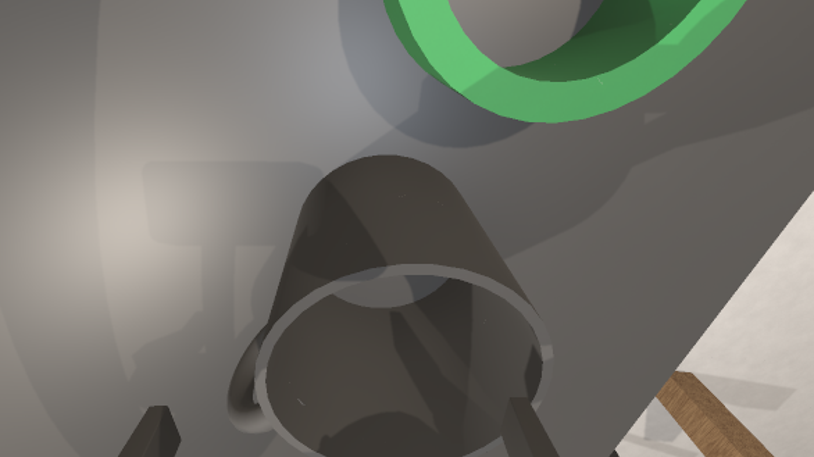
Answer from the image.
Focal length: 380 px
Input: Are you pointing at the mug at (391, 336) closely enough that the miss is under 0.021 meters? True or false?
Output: False.
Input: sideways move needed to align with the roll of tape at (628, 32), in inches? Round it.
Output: 4 inches to the right, more or less.
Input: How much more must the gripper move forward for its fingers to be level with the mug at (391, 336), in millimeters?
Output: Roughly 67 millimeters ahead of the tips.
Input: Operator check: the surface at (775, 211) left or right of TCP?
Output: Right.
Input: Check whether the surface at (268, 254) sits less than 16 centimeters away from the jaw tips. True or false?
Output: True.
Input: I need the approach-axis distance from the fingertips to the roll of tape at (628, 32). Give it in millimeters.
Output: Approx. 66 millimeters.
